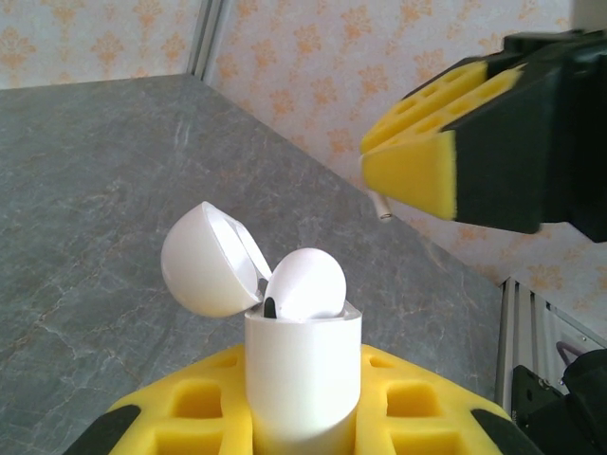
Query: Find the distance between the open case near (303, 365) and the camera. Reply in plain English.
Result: About 2.3 inches from the camera.
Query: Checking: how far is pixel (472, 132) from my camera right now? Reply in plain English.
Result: Maybe 4.9 inches.
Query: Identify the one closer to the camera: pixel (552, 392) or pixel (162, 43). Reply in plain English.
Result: That's pixel (552, 392).
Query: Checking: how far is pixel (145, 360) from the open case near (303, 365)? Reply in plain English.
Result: About 11.1 inches, straight-line.
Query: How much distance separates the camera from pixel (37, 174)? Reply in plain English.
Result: About 15.4 inches from the camera.
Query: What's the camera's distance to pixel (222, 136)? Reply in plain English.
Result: Depth: 23.9 inches.
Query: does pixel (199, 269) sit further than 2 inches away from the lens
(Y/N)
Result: Y
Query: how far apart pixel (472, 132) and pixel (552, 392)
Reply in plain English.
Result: Around 19.1 inches, point to point.
